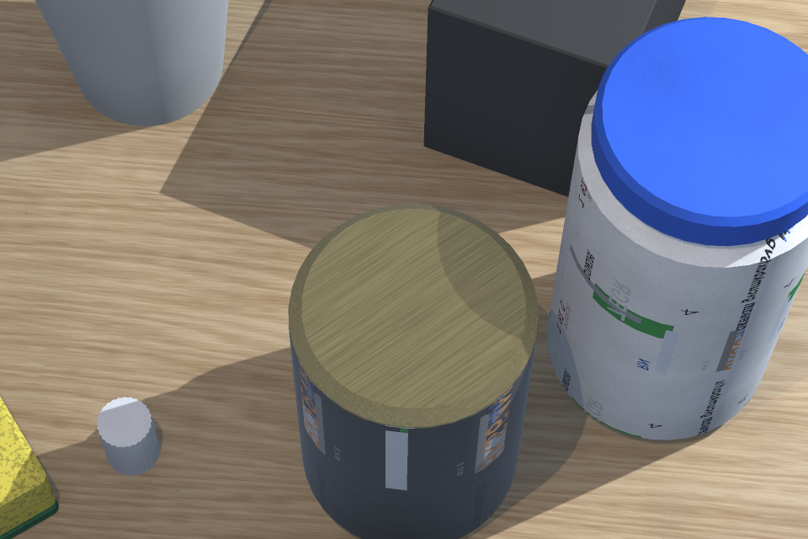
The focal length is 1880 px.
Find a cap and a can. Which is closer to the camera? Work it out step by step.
Cap: pixel (128, 436), depth ≈ 62.5 cm
Can: pixel (411, 370), depth ≈ 54.3 cm
Compare the depths: 54.3 < 62.5
Closer to the camera: can
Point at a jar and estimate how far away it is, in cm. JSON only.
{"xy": [683, 227], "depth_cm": 52.8}
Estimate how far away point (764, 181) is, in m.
0.53
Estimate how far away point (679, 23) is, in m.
0.55
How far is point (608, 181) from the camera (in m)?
0.54
